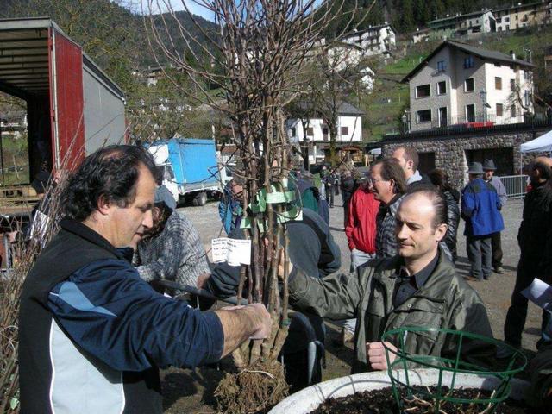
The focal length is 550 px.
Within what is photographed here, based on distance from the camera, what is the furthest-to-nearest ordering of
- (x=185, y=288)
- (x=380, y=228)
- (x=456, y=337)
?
(x=380, y=228) > (x=185, y=288) > (x=456, y=337)

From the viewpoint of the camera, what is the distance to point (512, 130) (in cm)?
3494

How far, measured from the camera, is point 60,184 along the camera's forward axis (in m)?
3.91

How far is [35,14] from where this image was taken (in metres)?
20.0

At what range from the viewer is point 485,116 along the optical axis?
5509 centimetres

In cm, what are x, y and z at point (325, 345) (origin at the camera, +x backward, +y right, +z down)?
(-588, 53, 147)

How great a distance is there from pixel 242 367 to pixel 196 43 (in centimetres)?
172

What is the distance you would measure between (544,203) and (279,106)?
351 centimetres

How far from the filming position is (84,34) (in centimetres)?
2042

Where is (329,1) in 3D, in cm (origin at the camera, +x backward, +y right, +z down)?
(-284, 28, -106)

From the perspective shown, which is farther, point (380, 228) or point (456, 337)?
point (380, 228)

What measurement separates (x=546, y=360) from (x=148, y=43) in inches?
91.9

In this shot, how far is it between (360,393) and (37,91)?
50.8 ft

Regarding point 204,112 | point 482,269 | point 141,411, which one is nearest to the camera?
point 141,411

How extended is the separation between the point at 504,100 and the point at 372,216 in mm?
59778

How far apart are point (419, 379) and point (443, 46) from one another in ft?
200

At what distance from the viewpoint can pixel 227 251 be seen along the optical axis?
106 inches

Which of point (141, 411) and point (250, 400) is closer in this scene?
point (141, 411)

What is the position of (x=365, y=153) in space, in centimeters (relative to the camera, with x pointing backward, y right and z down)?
(-5122, 828, -500)

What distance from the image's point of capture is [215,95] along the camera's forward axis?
2.90 metres

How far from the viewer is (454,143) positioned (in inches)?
1537

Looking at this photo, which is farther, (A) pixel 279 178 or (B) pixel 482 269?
(B) pixel 482 269

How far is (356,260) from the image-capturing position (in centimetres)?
587
